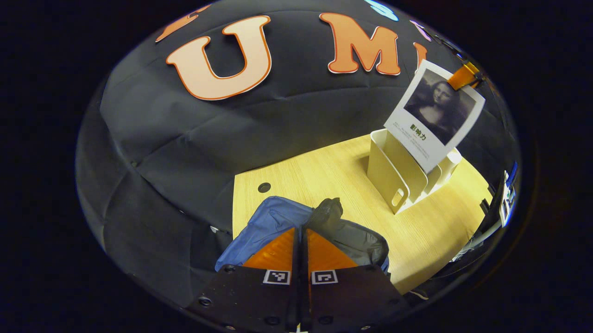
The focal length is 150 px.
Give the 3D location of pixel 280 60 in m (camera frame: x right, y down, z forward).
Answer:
(-0.048, -0.375, 0.337)

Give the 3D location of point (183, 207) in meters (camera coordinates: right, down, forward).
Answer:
(-0.576, 0.229, 0.577)

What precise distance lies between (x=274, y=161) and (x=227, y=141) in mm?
247

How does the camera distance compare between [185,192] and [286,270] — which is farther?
[185,192]

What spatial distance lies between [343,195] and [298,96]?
43.2 centimetres

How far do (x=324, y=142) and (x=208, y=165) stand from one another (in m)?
0.532

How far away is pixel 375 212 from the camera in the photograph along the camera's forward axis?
426mm

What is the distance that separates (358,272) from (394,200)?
1.501 ft

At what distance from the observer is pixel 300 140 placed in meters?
0.629

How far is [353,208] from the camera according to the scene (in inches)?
17.96

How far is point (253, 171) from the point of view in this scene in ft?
2.270

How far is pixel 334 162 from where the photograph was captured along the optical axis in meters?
0.626

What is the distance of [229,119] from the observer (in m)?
0.448

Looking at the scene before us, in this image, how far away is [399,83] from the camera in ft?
1.406

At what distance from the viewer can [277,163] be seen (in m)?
0.694

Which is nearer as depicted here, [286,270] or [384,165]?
[286,270]

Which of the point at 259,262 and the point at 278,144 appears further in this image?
the point at 278,144

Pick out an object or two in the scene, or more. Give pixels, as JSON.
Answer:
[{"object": "schoolbag", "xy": [277, 222]}]
